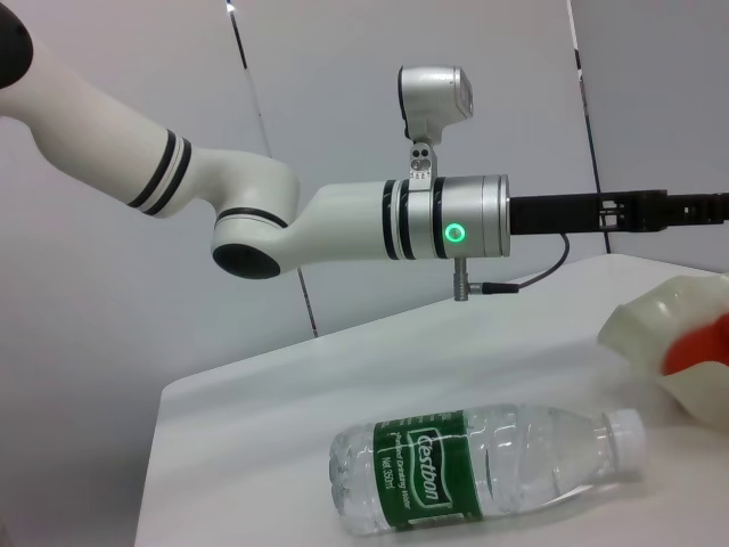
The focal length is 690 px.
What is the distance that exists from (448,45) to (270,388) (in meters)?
0.460

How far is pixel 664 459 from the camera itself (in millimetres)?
420

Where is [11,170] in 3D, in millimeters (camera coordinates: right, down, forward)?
(-393, -114, 761)

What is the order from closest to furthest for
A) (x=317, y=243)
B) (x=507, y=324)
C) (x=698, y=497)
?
1. (x=698, y=497)
2. (x=317, y=243)
3. (x=507, y=324)

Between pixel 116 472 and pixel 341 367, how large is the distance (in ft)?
1.084

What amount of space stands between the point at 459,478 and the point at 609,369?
0.240 metres

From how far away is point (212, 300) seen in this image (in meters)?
0.844

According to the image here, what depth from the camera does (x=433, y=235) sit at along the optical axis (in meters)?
0.466

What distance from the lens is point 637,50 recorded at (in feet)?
2.501

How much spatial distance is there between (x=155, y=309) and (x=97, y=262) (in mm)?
85

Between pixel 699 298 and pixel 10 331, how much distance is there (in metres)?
0.705

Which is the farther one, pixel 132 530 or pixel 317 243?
pixel 132 530

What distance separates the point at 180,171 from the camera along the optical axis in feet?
1.639

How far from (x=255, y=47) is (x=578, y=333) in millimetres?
479

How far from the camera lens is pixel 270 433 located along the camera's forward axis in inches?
23.62

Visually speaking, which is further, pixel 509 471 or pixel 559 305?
pixel 559 305

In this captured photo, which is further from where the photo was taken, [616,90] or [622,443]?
[616,90]

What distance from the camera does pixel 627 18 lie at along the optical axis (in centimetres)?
76.2

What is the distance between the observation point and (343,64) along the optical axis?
823mm

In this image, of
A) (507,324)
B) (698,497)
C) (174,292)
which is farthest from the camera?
(174,292)

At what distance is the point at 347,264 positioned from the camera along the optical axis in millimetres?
873

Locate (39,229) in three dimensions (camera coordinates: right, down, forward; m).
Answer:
(-0.371, -0.051, 0.777)

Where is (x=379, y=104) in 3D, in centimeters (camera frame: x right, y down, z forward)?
(0.9, -20.8, 84.1)
